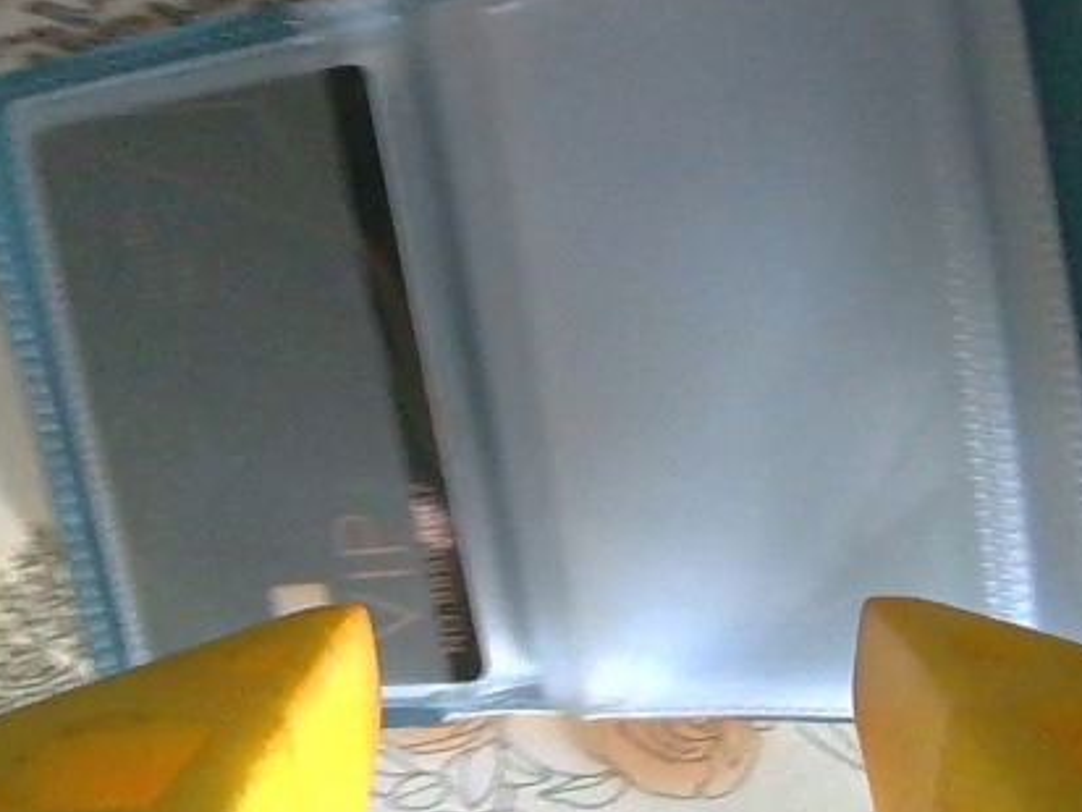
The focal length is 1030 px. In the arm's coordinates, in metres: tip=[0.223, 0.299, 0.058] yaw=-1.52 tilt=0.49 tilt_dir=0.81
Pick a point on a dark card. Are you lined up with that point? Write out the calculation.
Dark card: pixel (205, 347)
Spot straight below the gripper: (717, 521)
Error right in the image: about -0.071 m
Error up in the image: about 0.021 m
Image right, in the arm's axes = (cos(yaw), sin(yaw)) = (cos(-1.52), sin(-1.52)) = (0.051, -0.999)
Image up, in the arm's axes = (-sin(yaw), cos(yaw)) = (0.999, 0.051)
Move = error right * image right + error up * image up = -0.071 * (0.051, -0.999) + 0.021 * (0.999, 0.051) = (0.017, 0.072) m
Goal = tip + move = (0.223, 0.299) + (0.017, 0.072) = (0.240, 0.371) m
Distance to move = sqrt(0.017^2 + 0.072^2) = 0.074 m
Lined up (within 0.02 m)? 0.074 >= 0.02, so no
